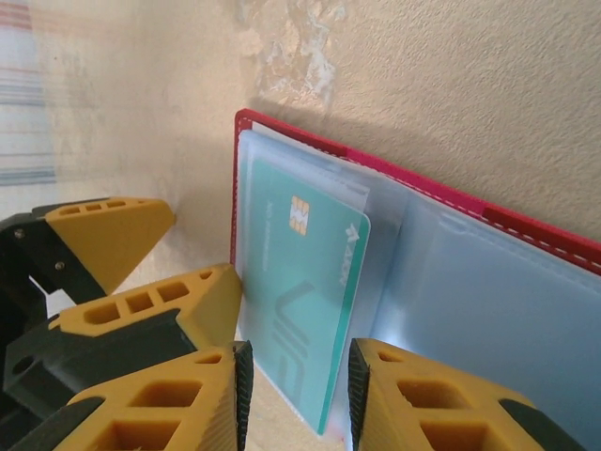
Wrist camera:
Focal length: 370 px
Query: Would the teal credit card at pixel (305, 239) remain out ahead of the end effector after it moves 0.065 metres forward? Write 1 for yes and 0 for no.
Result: 0
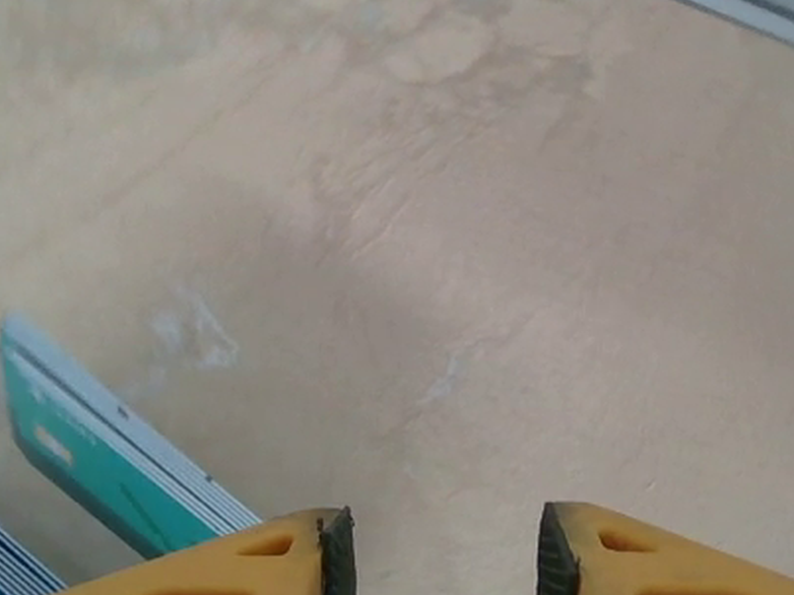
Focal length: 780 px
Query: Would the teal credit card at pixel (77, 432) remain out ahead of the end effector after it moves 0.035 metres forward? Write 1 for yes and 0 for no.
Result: 1
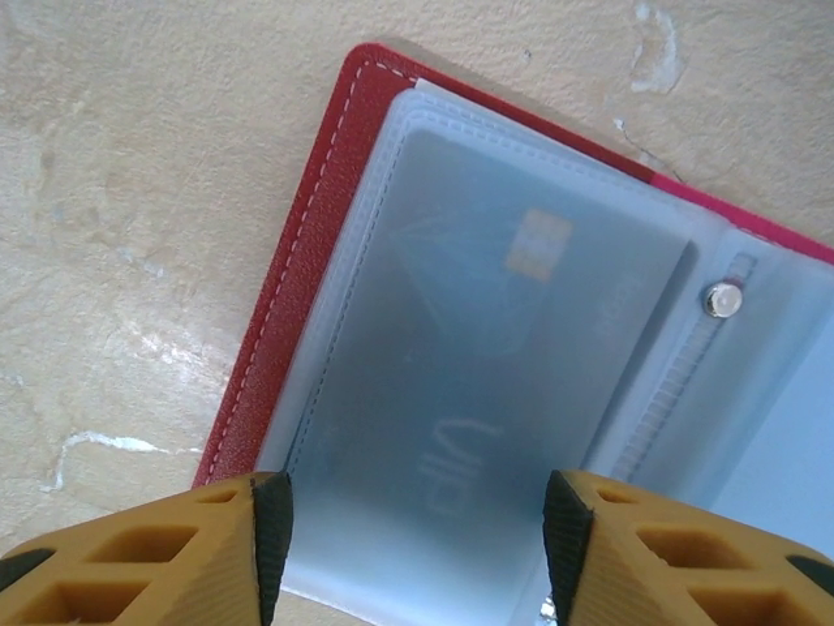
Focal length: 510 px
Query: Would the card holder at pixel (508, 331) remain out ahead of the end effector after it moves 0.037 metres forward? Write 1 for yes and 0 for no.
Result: 0
